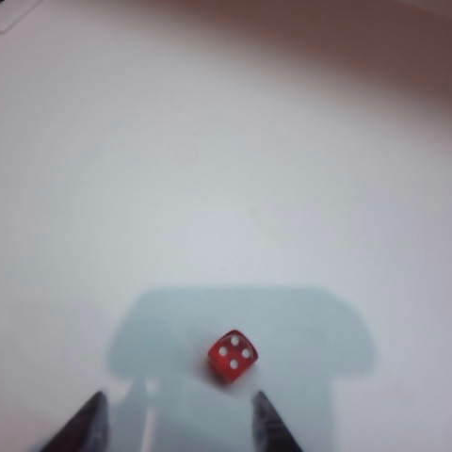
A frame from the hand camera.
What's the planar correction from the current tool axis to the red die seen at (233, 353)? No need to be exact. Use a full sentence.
Aligning the claw with the red die seen at (233, 353) in the gripper frame takes 1 cm right and 2 cm down.

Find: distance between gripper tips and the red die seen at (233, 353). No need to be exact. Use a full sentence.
Right now, the red die seen at (233, 353) is 4 cm from the gripper tips.

